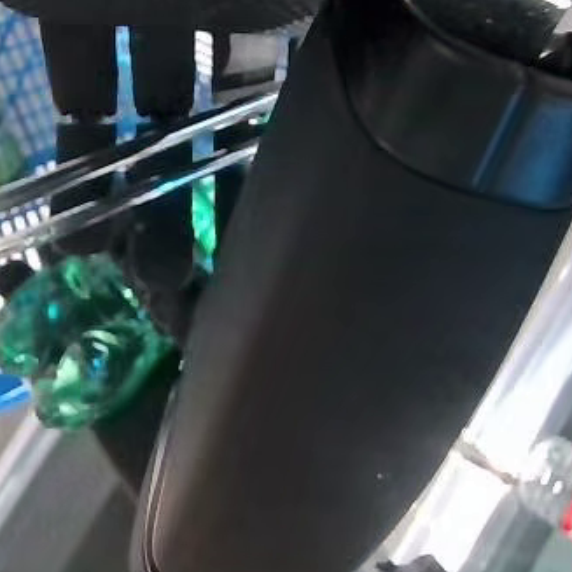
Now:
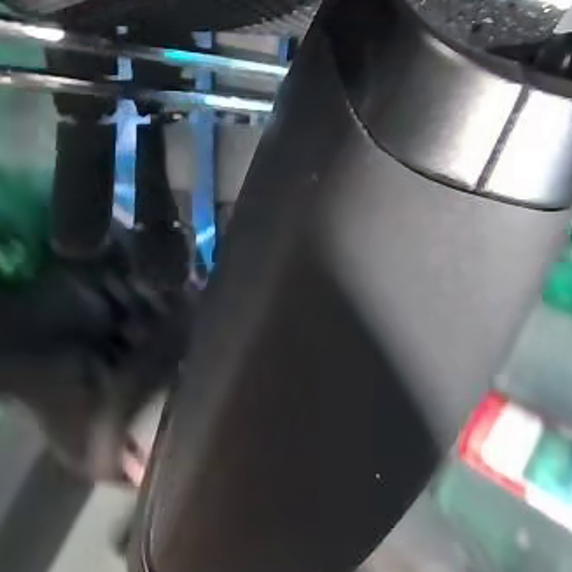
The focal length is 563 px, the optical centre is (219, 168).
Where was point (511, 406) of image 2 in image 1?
out of view
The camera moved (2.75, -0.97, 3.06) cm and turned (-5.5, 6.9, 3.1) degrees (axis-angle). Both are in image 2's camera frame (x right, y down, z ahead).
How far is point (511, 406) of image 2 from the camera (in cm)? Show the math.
Match in image 1: out of view, so can't triangulate
Depth ~ 42.0 cm
